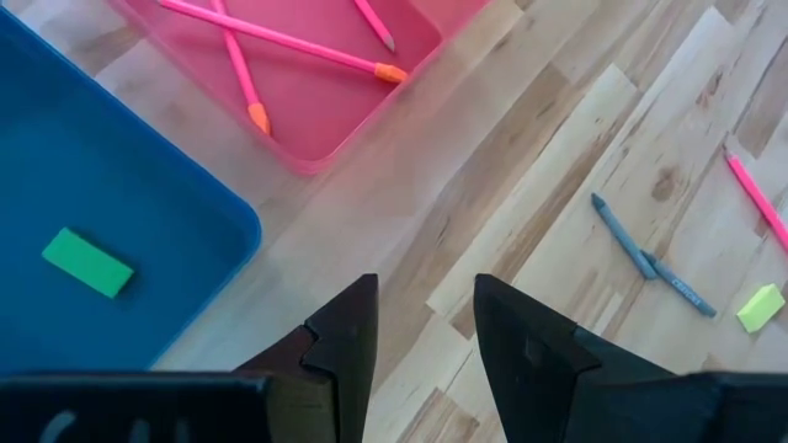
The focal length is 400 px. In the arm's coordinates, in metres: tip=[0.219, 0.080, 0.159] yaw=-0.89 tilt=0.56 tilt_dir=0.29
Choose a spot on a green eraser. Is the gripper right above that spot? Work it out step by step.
Green eraser: pixel (85, 261)
Going straight down, the gripper lands at: (354, 292)
Error right in the image ≈ -0.162 m
Error up in the image ≈ 0.019 m
Image right, in the arm's axes = (cos(yaw), sin(yaw)) = (cos(-0.89), sin(-0.89)) = (0.629, -0.777)
Image up, in the arm's axes = (-sin(yaw), cos(yaw)) = (0.777, 0.629)
Move = error right × image right + error up × image up = -0.162 × (0.629, -0.777) + 0.019 × (0.777, 0.629) = (-0.087, 0.138) m
Target = tip + move = (0.219, 0.080) + (-0.087, 0.138) = (0.132, 0.218) m
Distance to move = √((-0.087)² + 0.138²) = 0.163 m
Lined up (within 0.02 m)? 0.163 ≥ 0.02, so no
